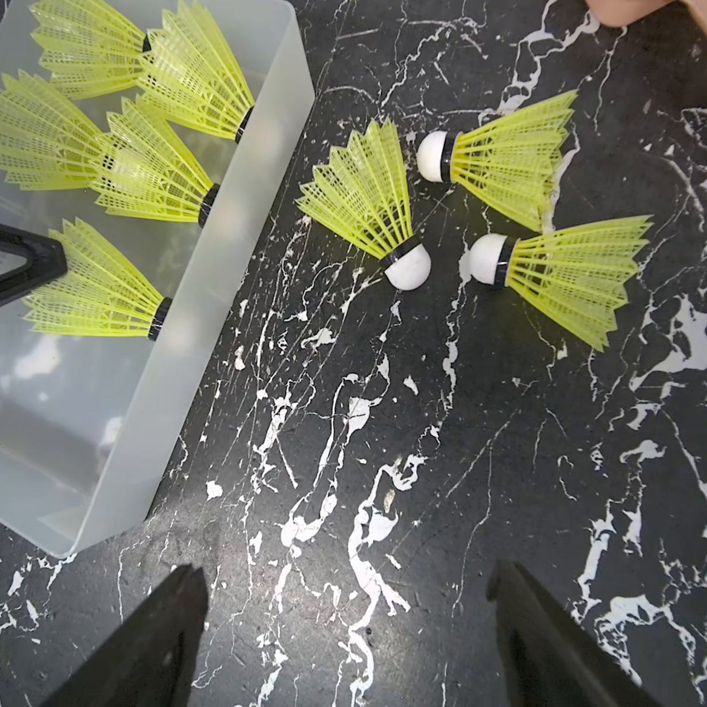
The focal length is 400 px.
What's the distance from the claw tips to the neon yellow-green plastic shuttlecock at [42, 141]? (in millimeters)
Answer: 274
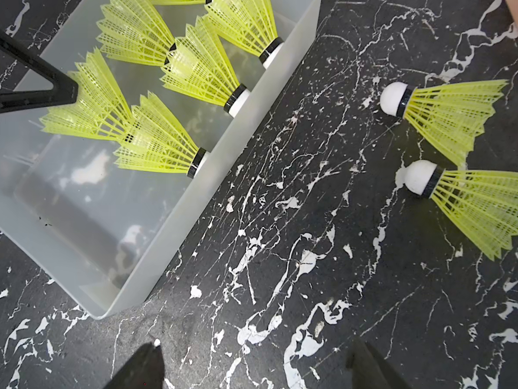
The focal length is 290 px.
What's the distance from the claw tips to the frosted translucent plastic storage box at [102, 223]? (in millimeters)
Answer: 228
